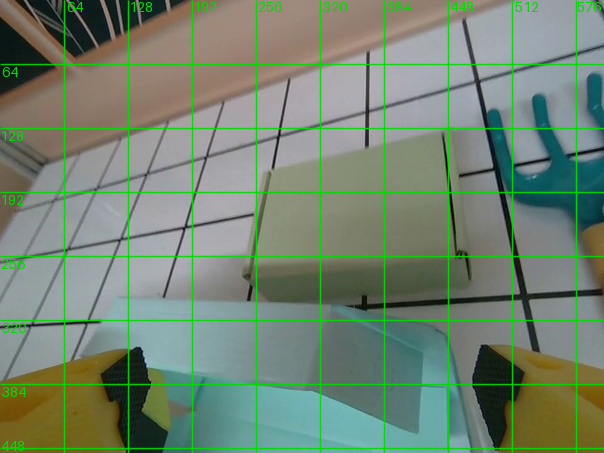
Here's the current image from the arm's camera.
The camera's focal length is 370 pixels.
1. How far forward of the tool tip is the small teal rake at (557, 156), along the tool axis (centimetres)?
18 cm
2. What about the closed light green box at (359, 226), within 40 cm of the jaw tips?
Yes
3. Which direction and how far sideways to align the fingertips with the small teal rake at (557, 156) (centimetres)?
Right 17 cm
